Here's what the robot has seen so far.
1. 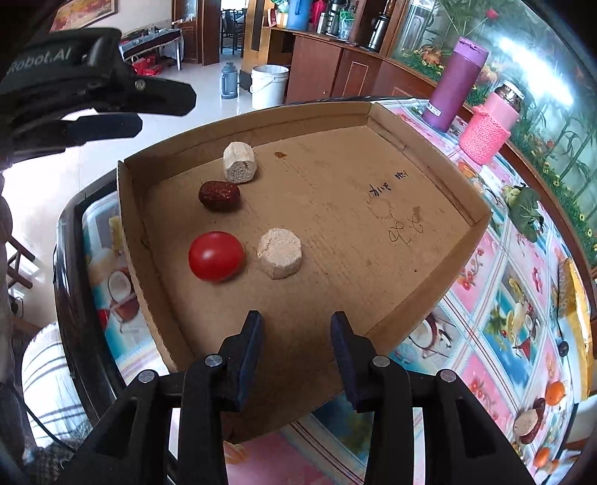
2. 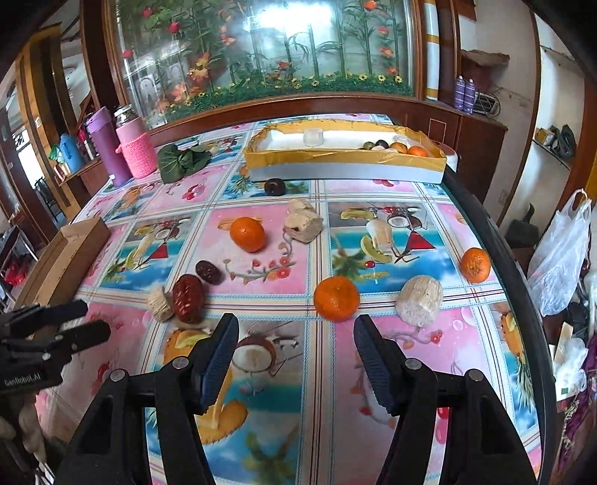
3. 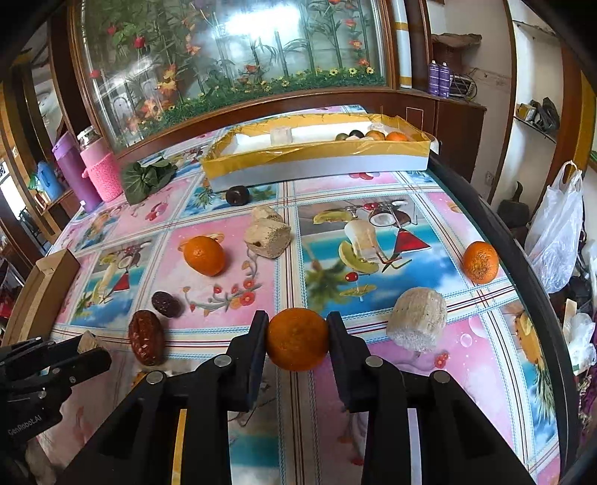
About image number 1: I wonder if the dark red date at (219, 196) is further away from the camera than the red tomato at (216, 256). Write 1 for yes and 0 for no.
1
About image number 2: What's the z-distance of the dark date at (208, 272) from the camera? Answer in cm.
19.2
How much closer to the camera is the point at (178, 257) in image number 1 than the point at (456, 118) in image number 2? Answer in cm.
70.9
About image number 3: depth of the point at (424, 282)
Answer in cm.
15.0
